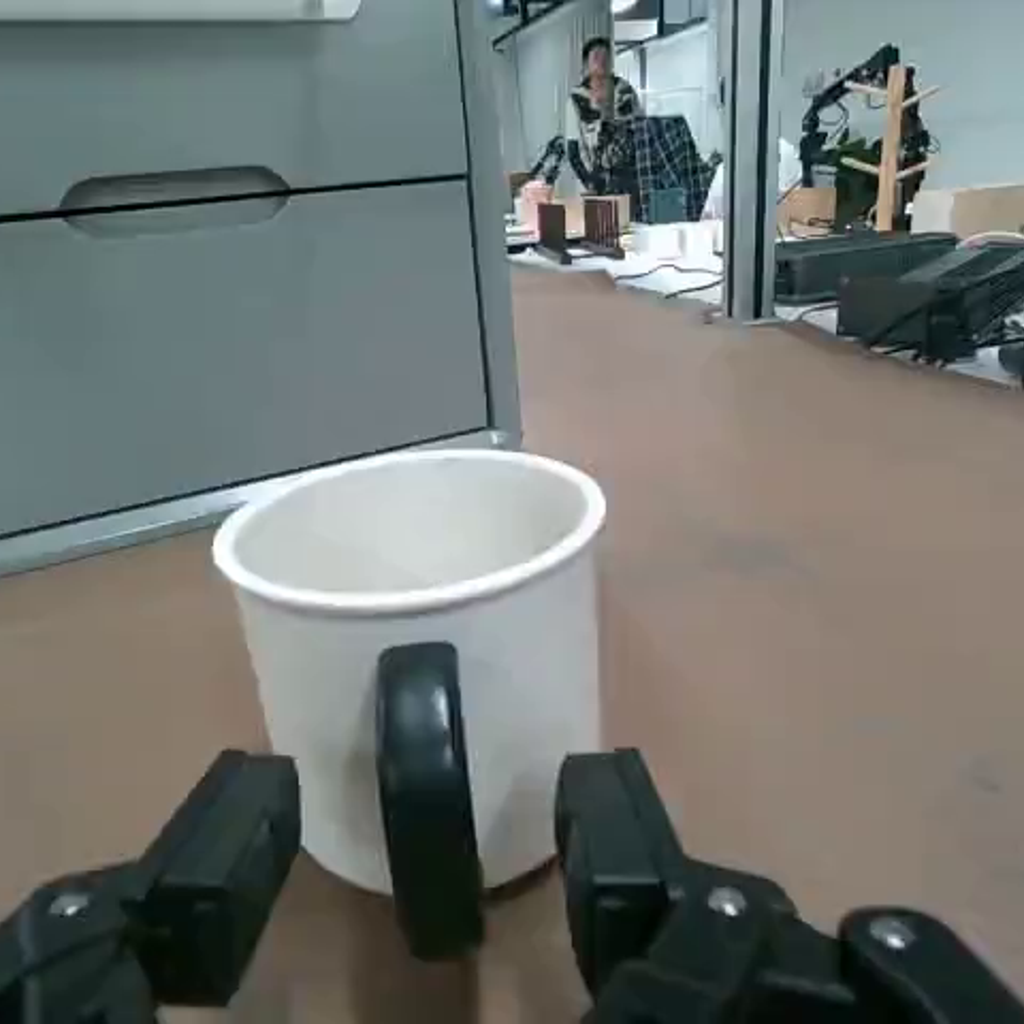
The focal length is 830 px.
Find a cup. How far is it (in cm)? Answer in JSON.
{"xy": [446, 745], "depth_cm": 14.3}
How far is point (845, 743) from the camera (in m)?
0.238
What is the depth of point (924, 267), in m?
0.753
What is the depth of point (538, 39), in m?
4.961
